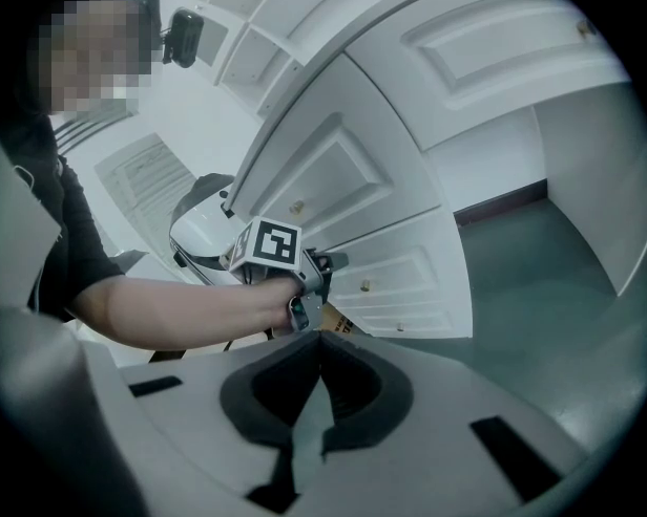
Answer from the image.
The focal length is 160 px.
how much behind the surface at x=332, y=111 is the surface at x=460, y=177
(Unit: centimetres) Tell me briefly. The surface at x=460, y=177 is 39 cm farther back.
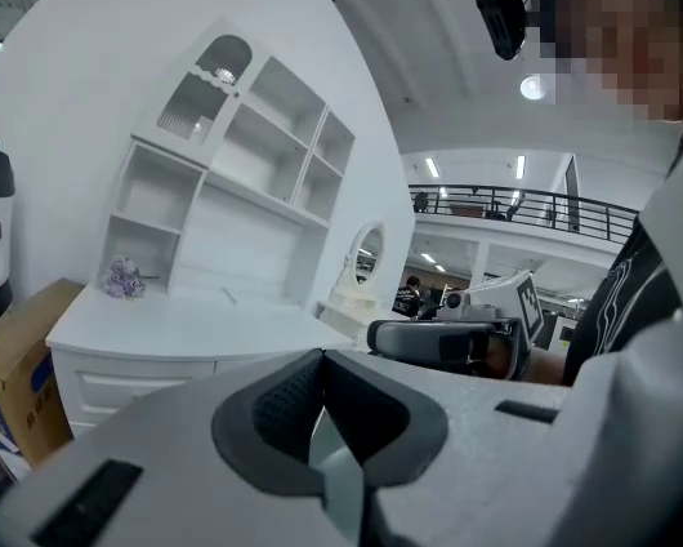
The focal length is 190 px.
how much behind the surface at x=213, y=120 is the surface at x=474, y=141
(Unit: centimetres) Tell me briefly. The surface at x=474, y=141 is 298 cm farther back.
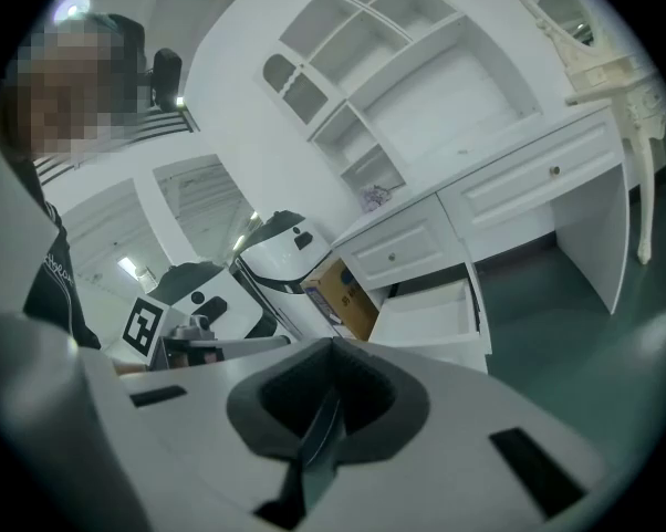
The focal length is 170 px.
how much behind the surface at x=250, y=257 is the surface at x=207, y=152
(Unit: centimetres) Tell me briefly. The surface at x=207, y=152 is 51 cm farther back.
